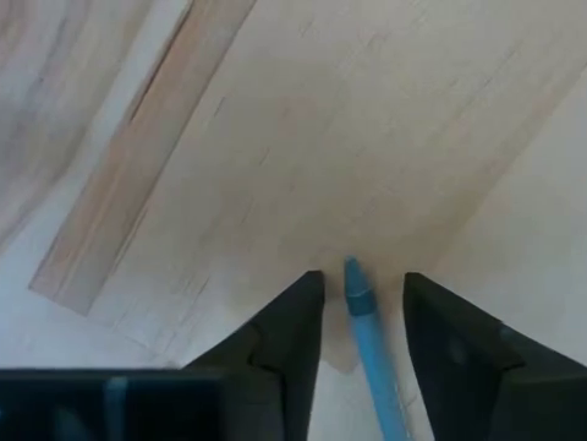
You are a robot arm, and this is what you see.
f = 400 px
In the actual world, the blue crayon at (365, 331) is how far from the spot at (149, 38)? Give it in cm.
8.9 centimeters

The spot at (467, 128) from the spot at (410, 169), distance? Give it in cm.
1.7 centimeters

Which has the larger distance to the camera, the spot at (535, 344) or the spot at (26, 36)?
the spot at (26, 36)

